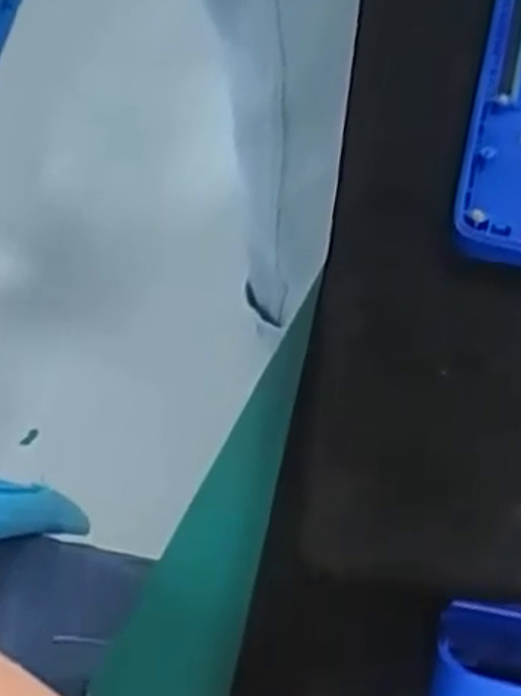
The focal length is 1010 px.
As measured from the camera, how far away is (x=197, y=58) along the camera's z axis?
1.26 meters

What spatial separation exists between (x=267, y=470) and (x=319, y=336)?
0.04 m

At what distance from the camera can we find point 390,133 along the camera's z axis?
31.9 centimetres

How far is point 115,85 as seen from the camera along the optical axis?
1.38 meters

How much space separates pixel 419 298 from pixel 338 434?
4.7cm

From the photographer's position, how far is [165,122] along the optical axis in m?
1.31

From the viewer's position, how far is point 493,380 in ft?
0.88

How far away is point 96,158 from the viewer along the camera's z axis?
1.40m

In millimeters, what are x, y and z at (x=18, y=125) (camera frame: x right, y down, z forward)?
(-333, -298, 1471)

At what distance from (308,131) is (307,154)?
0.03m

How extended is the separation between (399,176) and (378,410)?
7.8cm

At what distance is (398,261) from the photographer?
299 millimetres

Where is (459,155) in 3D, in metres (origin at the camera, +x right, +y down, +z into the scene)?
(0.059, -0.055, 0.307)

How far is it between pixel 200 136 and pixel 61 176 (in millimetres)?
267

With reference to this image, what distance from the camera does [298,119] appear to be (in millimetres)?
871

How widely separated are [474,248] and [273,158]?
66.3 centimetres

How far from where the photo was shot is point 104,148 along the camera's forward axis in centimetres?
139.1

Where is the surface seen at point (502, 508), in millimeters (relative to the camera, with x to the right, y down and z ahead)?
(61, 40, 247)
